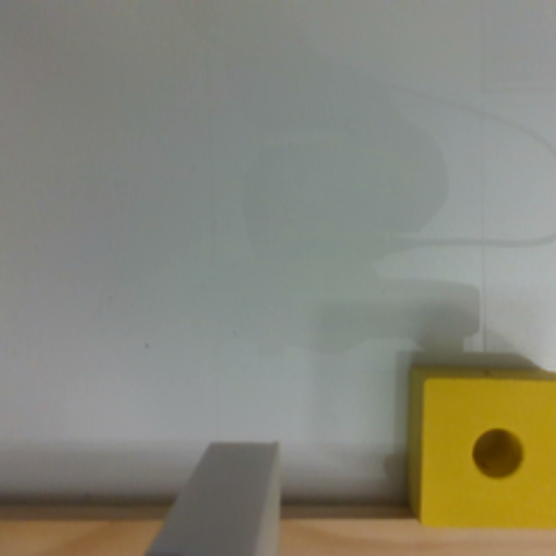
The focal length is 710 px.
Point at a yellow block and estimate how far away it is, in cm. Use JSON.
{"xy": [492, 432], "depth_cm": 25.7}
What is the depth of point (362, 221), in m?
0.260
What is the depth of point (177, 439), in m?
0.261
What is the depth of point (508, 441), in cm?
24.7
